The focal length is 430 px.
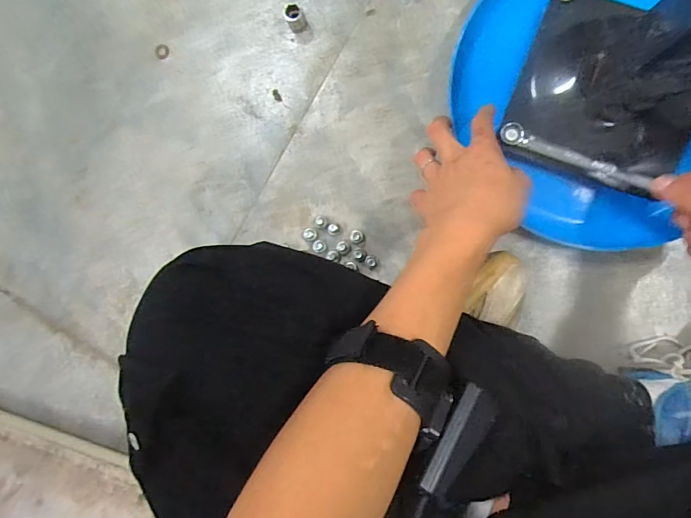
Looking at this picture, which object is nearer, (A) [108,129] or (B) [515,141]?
(B) [515,141]

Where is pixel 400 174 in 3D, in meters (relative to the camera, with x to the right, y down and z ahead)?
(0.057, -0.089, 0.451)

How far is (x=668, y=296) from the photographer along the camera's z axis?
0.421 metres

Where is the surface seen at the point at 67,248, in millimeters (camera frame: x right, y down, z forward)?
(-325, -12, 502)

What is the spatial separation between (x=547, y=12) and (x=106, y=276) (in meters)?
0.542

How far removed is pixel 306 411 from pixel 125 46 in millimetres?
468

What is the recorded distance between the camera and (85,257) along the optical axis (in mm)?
501

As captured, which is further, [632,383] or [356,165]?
[356,165]

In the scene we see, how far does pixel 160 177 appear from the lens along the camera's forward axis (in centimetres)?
47.7

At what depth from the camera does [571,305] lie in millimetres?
432

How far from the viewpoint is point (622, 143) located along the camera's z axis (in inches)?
15.39

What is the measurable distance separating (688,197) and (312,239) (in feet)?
1.062

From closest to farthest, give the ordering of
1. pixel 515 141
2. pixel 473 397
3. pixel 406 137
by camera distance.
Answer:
pixel 473 397, pixel 515 141, pixel 406 137

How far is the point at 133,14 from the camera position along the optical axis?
1.586ft

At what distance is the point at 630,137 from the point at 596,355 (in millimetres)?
208

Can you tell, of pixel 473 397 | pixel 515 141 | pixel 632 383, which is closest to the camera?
pixel 473 397

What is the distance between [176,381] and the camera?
0.248m

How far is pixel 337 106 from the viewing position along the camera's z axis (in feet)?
1.496

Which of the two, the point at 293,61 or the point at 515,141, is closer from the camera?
the point at 515,141

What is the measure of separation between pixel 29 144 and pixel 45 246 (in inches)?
4.70

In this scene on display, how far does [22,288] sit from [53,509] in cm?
25.6

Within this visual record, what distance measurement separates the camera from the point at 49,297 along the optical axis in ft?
1.654

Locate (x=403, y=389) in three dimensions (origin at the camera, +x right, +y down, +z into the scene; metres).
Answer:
(0.030, 0.068, 0.224)
